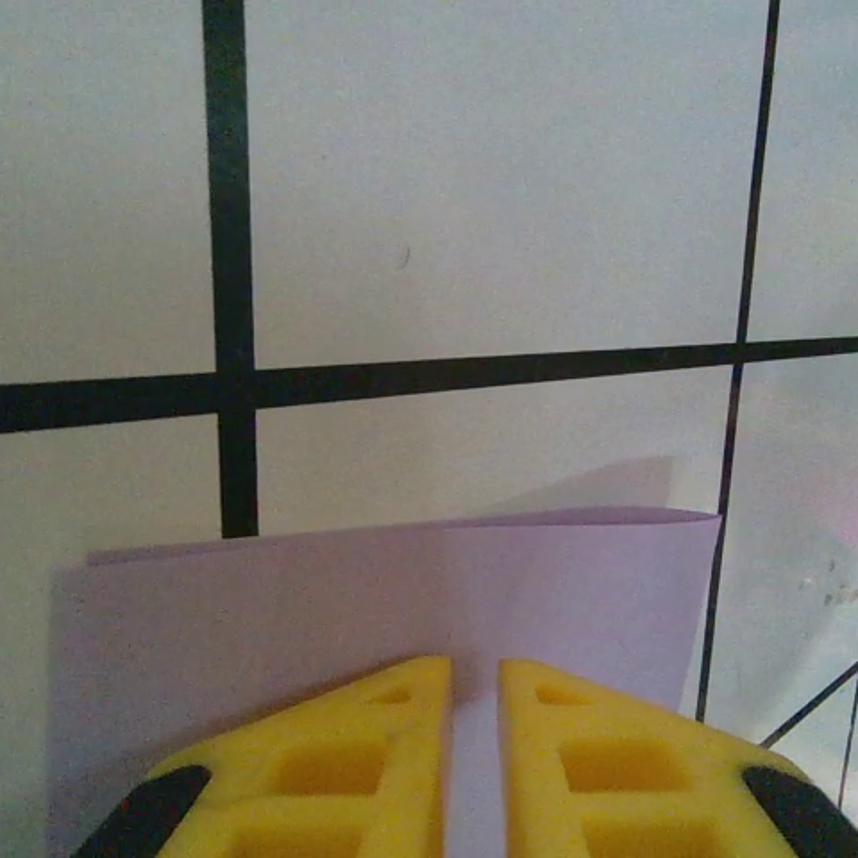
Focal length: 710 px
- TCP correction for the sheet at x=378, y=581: left: 1.2 centimeters and up: 1.8 centimeters
